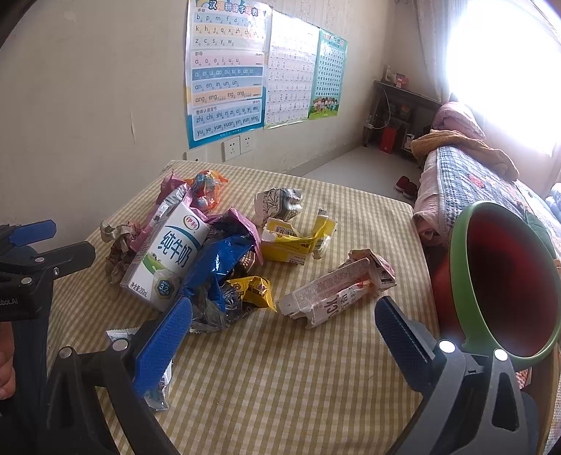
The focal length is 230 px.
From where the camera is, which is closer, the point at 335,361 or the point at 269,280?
the point at 335,361

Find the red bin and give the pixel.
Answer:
(504, 279)

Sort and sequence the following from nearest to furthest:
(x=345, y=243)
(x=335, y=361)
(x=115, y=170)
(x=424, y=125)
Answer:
(x=335, y=361), (x=345, y=243), (x=115, y=170), (x=424, y=125)

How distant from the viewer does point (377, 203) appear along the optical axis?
16.57 inches

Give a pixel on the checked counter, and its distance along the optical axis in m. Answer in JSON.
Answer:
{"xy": [283, 393], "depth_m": 0.164}

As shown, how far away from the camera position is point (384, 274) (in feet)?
0.78

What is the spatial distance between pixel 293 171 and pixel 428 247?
1078 mm

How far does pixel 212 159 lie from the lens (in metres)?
0.84

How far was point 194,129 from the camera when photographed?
704 millimetres

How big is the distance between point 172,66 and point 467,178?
1.00 metres

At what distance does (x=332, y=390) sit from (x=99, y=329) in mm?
262

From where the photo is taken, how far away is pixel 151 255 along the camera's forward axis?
0.636ft

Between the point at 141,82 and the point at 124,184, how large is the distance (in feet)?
1.05

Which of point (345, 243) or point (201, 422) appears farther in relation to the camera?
point (345, 243)

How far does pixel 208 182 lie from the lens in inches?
12.60

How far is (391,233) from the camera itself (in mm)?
353

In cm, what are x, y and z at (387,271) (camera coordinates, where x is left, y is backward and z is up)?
(-12.2, -23.4, -4.9)

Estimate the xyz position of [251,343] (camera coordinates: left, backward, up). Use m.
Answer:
(0.029, -0.201, -0.114)

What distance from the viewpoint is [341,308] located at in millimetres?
215

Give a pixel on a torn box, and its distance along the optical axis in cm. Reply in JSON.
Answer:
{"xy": [334, 290], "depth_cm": 22.8}
